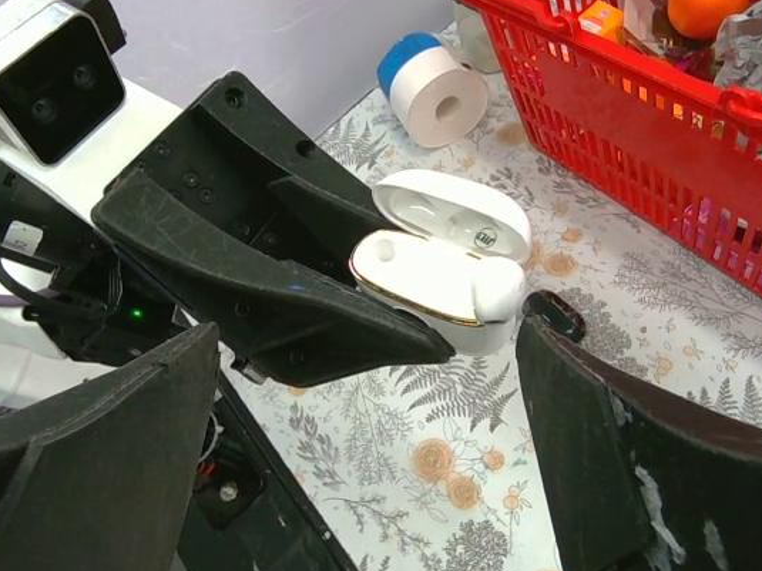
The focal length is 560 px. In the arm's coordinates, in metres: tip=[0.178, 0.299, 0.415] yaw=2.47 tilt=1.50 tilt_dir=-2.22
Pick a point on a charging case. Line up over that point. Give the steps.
Charging case: pixel (453, 221)
Going straight down, the gripper lands at: (546, 556)
Gap right in the image ≈ 0.025 m, ignoring height (the point only appears left of the landing spot because of the viewpoint)
Gap up in the image ≈ 0.038 m
Image right, in the arm's axes = (cos(yaw), sin(yaw)) = (cos(2.47), sin(2.47)) = (-0.783, 0.622)
Image up, in the arm's axes = (-sin(yaw), cos(yaw)) = (-0.622, -0.783)
Move = gap right × image right + gap up × image up = 0.025 × (-0.783, 0.622) + 0.038 × (-0.622, -0.783) = (-0.043, -0.014) m
New position = tip + move = (0.178, 0.299) + (-0.043, -0.014) = (0.135, 0.285) m
Length of the move = √((-0.043)² + (-0.014)²) = 0.045 m
Lined up already (within 0.02 m)? 0.045 ≥ 0.02, so no
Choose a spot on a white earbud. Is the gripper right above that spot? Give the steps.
White earbud: pixel (497, 278)
Going straight down, the gripper lands at: (546, 556)
Gap right in the image ≈ 0.035 m, ignoring height (the point only appears left of the landing spot because of the viewpoint)
Gap up in the image ≈ 0.017 m
Image right, in the arm's axes = (cos(yaw), sin(yaw)) = (cos(2.47), sin(2.47)) = (-0.783, 0.622)
Image up, in the arm's axes = (-sin(yaw), cos(yaw)) = (-0.622, -0.783)
Move = gap right × image right + gap up × image up = 0.035 × (-0.783, 0.622) + 0.017 × (-0.622, -0.783) = (-0.038, 0.008) m
New position = tip + move = (0.178, 0.299) + (-0.038, 0.008) = (0.140, 0.307) m
Length of the move = √((-0.038)² + 0.008²) = 0.039 m
Lined up (within 0.02 m)? 0.039 ≥ 0.02, so no
